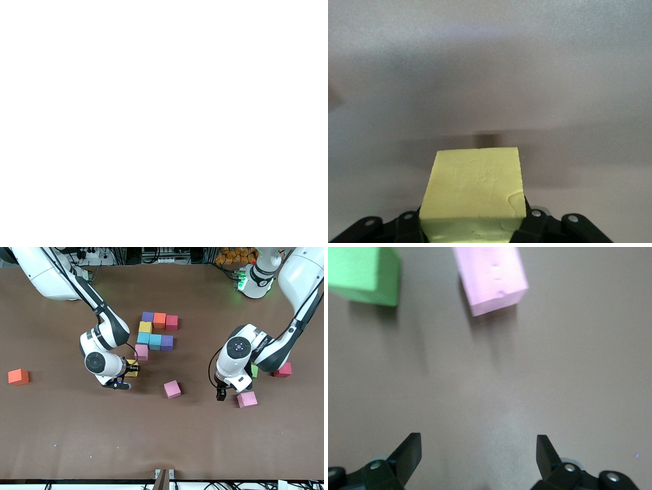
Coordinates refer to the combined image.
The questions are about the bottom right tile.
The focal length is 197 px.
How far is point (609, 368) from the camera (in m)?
0.274
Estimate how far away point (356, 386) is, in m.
0.255
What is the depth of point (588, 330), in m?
0.267
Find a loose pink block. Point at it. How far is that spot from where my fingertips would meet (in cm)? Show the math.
Where the fingertips would meet: pixel (479, 444), depth ≈ 16.4 cm
Loose pink block: pixel (490, 277), depth ≈ 19.5 cm
Forward = object depth - fingertip depth = 19.5 - 16.4 = 3.1 cm
Right of the fingertips ≈ 0.9 cm
Down from the fingertips ≈ -15.5 cm
Distance = √(forward² + right² + down²) = √(3.1² + 0.9² + (-15.5)²) = 15.8 cm
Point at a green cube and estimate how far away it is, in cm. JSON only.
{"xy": [363, 273], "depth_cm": 18.5}
